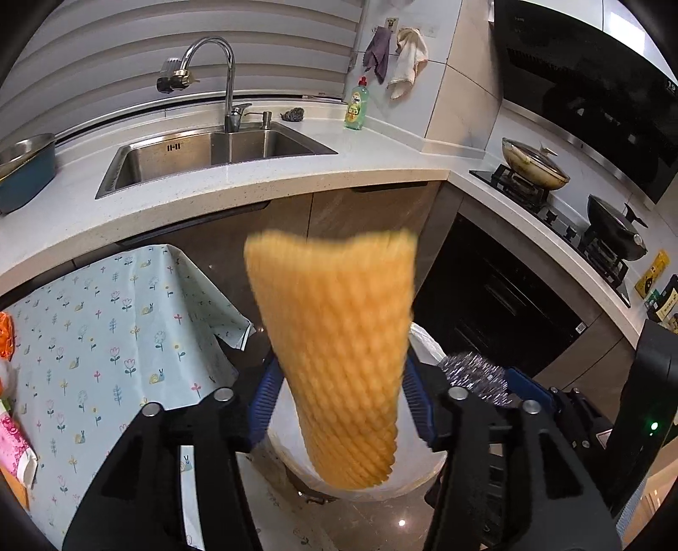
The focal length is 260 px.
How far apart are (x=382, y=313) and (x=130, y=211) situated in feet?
1.384

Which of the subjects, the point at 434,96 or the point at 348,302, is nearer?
the point at 348,302

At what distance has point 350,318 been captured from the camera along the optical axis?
0.263 ft

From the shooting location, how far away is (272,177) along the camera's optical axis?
0.441 m

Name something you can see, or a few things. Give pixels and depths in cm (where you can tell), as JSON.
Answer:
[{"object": "oven", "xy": [487, 297], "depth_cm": 80.0}, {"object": "white-bagged trash bin", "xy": [424, 343], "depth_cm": 34.0}, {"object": "sink", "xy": [203, 156], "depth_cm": 71.8}, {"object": "floral cloth", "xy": [106, 338]}, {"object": "orange foam net sleeve", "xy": [335, 338]}, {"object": "soap bottle", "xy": [355, 106], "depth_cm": 84.1}]

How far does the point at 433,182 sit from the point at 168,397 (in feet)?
2.811

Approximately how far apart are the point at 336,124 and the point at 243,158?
39.8 centimetres

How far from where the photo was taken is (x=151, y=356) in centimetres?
22.3

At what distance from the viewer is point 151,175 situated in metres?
0.632

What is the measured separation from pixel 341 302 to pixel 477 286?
888 millimetres

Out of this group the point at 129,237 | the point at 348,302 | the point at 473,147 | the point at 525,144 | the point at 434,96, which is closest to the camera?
the point at 348,302

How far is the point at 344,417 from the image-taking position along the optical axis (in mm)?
93

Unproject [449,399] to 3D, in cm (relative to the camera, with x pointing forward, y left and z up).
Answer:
(7.4, -3.6, -4.1)

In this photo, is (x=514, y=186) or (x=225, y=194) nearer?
(x=225, y=194)

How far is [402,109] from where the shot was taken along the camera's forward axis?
81.2 cm

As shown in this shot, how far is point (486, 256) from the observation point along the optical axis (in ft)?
2.501

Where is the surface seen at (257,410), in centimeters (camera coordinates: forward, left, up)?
(7.6, 2.8, -4.5)

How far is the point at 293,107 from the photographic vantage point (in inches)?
33.95
